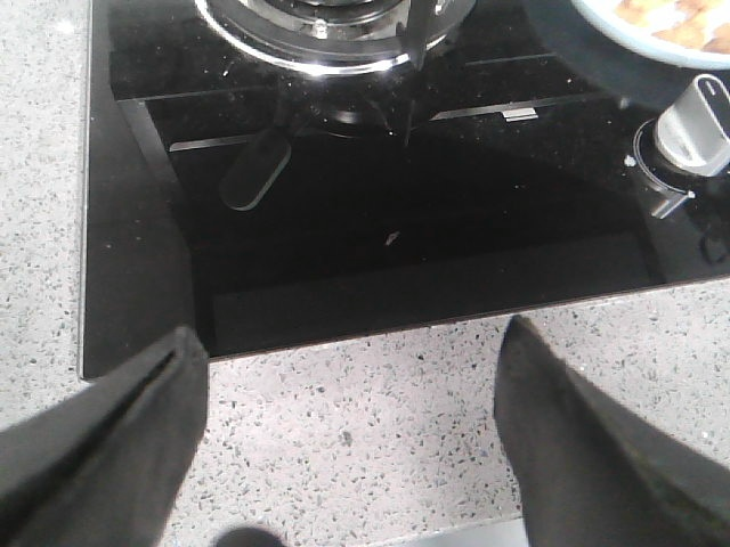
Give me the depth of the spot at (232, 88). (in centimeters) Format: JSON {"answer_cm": 31.6}
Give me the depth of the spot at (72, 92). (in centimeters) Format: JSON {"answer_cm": 31.4}
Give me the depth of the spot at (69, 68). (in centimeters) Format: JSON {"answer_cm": 32.1}
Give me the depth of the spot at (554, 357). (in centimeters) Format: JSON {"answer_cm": 9.8}
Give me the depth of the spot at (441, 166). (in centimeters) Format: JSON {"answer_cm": 30.0}
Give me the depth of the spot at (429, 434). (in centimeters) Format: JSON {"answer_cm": 24.4}
